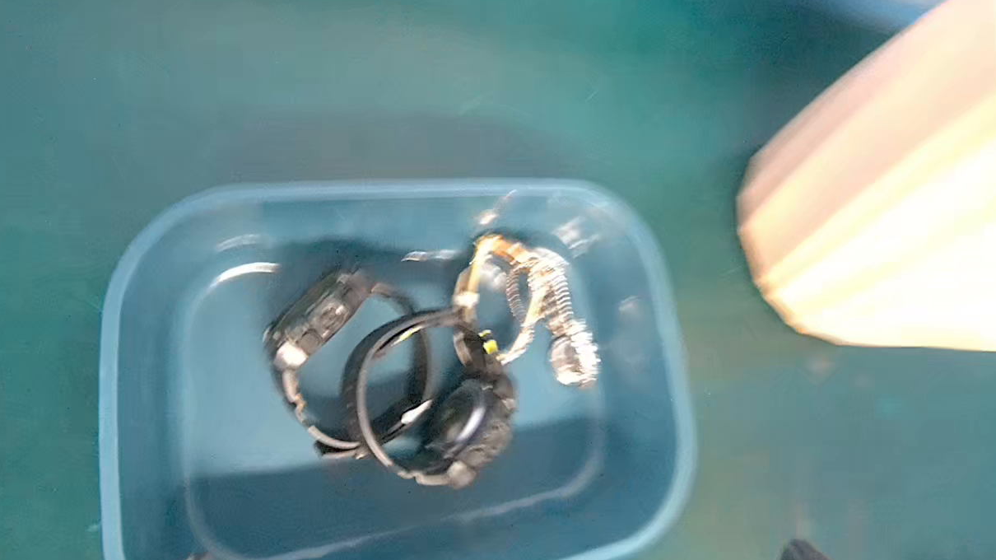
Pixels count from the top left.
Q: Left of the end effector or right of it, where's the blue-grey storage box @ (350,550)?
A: left
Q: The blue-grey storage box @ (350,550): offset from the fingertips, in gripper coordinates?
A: 7.0 cm left, 15.6 cm down, 10.4 cm forward
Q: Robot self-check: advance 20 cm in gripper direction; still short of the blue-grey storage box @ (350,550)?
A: no
